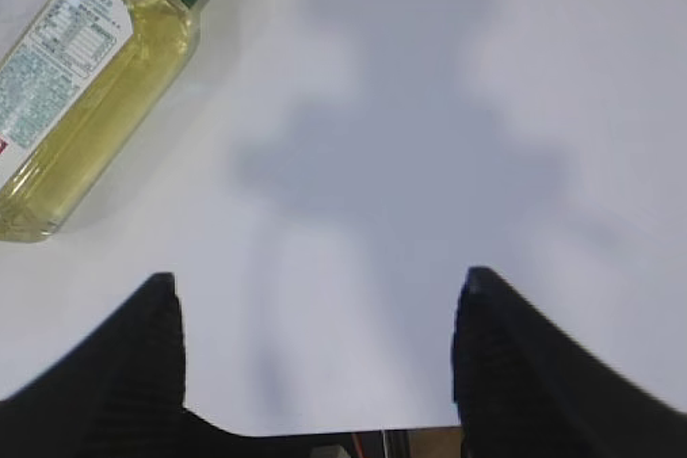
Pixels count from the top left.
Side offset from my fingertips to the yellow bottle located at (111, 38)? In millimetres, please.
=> Left: 91 millimetres
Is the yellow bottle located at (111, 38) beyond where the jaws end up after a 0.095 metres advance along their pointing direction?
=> Yep
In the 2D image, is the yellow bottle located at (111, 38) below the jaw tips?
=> Nope
